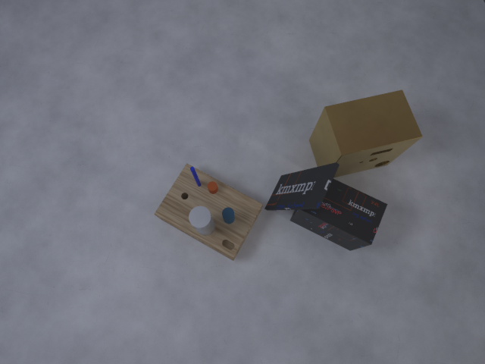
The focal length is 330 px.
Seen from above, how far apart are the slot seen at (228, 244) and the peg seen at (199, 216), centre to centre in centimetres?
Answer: 3.4
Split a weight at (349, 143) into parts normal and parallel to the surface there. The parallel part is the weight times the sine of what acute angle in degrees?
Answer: 0
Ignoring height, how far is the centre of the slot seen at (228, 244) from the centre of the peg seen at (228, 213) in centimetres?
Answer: 3.1
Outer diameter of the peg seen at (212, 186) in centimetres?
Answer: 1.2
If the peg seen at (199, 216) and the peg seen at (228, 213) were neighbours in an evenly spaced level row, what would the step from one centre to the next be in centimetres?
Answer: 2.9
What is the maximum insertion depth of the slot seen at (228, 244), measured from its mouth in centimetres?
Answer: 0.8
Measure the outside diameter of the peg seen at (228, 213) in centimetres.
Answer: 1.4
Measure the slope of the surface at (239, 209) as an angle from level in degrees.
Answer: 0
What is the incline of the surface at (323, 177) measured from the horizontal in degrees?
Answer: 66
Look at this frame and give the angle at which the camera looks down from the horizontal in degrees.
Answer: 73
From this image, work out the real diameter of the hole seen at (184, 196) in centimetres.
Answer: 0.9
